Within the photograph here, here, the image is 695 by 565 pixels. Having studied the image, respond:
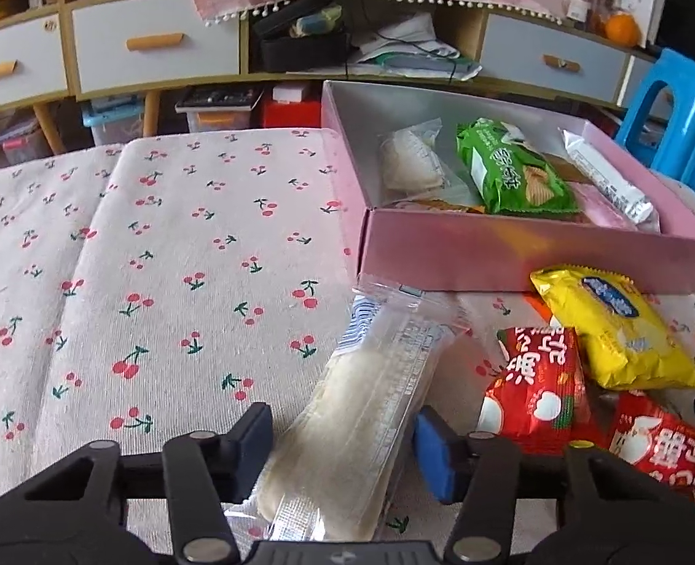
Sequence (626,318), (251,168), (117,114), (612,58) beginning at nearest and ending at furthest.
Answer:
(626,318)
(251,168)
(117,114)
(612,58)

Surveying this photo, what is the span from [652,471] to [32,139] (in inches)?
48.36

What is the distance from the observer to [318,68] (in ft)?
3.004

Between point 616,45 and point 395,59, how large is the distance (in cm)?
63.8

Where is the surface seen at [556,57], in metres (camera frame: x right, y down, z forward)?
(0.530, -0.579, 0.977)

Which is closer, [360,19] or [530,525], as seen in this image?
[530,525]

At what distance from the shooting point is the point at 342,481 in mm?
128

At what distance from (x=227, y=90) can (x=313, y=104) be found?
0.199m

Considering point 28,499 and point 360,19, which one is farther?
point 360,19

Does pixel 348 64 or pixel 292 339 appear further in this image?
pixel 348 64

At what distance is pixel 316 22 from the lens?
0.820 metres

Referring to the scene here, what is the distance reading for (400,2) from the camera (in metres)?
0.923

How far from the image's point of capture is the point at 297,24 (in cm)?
81.8

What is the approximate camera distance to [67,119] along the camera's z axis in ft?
2.957

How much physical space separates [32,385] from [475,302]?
21.2 cm

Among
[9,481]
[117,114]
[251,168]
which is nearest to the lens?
[9,481]

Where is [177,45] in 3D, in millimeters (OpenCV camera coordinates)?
(-349, -498, 813)

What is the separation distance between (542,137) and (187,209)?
31.0 cm

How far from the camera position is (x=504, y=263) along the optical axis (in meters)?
0.217

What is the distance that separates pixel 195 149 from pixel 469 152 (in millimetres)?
198

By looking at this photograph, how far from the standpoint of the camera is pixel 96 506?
2.52 inches

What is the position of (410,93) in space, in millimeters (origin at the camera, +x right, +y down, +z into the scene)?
(51, -152, 344)

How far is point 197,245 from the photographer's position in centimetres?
23.5
